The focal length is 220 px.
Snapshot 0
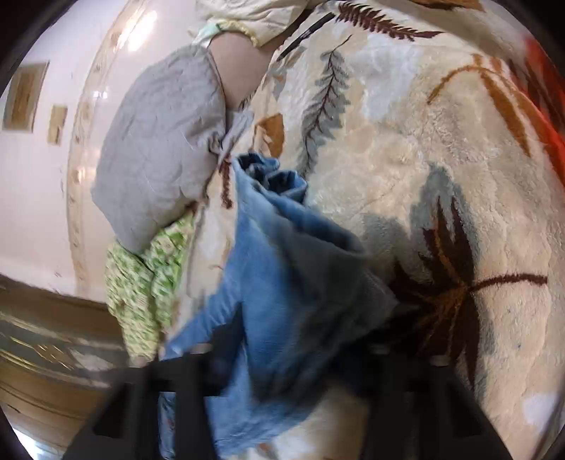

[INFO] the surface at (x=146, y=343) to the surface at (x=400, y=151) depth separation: 48 cm
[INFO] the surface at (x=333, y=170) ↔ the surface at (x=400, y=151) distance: 5 cm
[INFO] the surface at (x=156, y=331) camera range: 57 cm
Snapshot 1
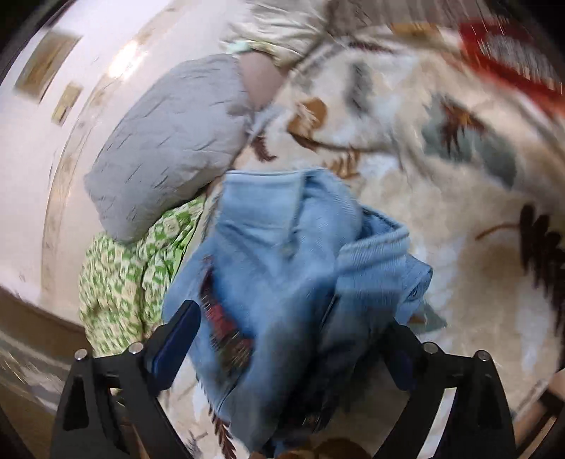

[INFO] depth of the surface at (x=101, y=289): 50 cm
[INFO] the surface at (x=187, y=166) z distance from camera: 42 cm
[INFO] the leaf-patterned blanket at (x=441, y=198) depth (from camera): 15 cm
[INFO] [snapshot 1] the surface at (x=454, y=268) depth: 12 cm
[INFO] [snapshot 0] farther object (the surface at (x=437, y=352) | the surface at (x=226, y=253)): The surface at (x=226, y=253)
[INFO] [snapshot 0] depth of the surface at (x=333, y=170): 15 cm
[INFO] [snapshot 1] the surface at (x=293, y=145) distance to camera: 34 cm
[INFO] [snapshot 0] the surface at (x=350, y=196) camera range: 13 cm
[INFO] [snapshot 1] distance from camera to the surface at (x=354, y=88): 29 cm
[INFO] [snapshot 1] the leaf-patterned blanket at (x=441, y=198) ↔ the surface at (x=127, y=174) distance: 64 cm
